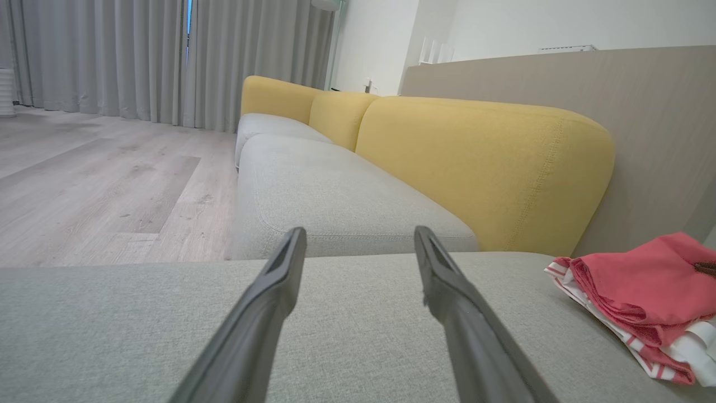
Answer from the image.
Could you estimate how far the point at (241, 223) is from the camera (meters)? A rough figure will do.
approx. 0.59 m

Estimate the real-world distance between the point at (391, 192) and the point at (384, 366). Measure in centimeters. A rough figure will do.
approx. 58 cm

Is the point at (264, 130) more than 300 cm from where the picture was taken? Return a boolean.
false

